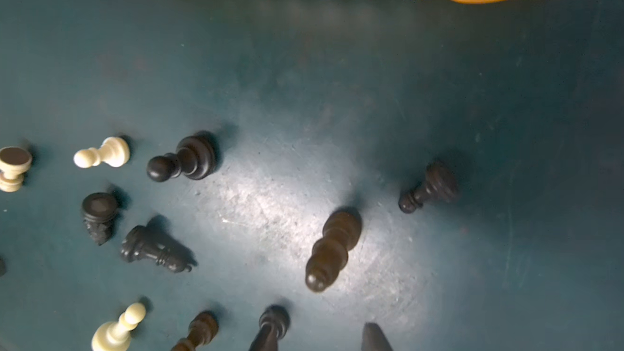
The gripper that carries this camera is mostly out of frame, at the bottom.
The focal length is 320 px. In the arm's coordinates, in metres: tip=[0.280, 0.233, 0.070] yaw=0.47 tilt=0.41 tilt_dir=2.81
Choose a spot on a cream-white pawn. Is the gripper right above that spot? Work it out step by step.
Cream-white pawn: pixel (110, 342)
Where the gripper would land: (349, 254)
Gap right in the image ≈ -0.146 m
Gap up in the image ≈ -0.068 m
Image right, in the arm's axes = (cos(yaw), sin(yaw)) = (cos(0.47), sin(0.47)) = (0.892, 0.453)
Image up, in the arm's axes = (-sin(yaw), cos(yaw)) = (-0.453, 0.892)
Move = gap right × image right + gap up × image up = -0.146 × (0.892, 0.453) + (-0.068) × (-0.453, 0.892) = (-0.099, -0.127) m
Goal = tip + move = (0.280, 0.233) + (-0.099, -0.127) = (0.181, 0.106) m
Length of the move = √((-0.099)² + (-0.127)²) = 0.161 m
Lined up (within 0.02 m)? 0.161 ≥ 0.02, so no
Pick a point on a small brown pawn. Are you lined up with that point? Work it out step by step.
Small brown pawn: pixel (339, 238)
Where the gripper would land: (349, 254)
Gap right in the image ≈ -0.001 m
Gap up in the image ≈ 0.015 m
Image right, in the arm's axes = (cos(yaw), sin(yaw)) = (cos(0.47), sin(0.47)) = (0.892, 0.453)
Image up, in the arm's axes = (-sin(yaw), cos(yaw)) = (-0.453, 0.892)
Move = gap right × image right + gap up × image up = -0.001 × (0.892, 0.453) + 0.015 × (-0.453, 0.892) = (-0.008, 0.013) m
Goal = tip + move = (0.280, 0.233) + (-0.008, 0.013) = (0.272, 0.246) m
Length of the move = √((-0.008)² + 0.013²) = 0.015 m
Lined up (within 0.02 m)? 0.015 < 0.02, so yes
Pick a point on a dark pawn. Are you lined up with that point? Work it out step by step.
Dark pawn: pixel (440, 185)
Where the gripper would land: (349, 254)
Gap right in the image ≈ 0.038 m
Gap up in the image ≈ 0.038 m
Image right, in the arm's axes = (cos(yaw), sin(yaw)) = (cos(0.47), sin(0.47)) = (0.892, 0.453)
Image up, in the arm's axes = (-sin(yaw), cos(yaw)) = (-0.453, 0.892)
Move = gap right × image right + gap up × image up = 0.038 × (0.892, 0.453) + 0.038 × (-0.453, 0.892) = (0.017, 0.051) m
Goal = tip + move = (0.280, 0.233) + (0.017, 0.051) = (0.297, 0.284) m
Length of the move = √(0.017² + 0.051²) = 0.054 m
Lined up (within 0.02 m)? 0.054 ≥ 0.02, so no
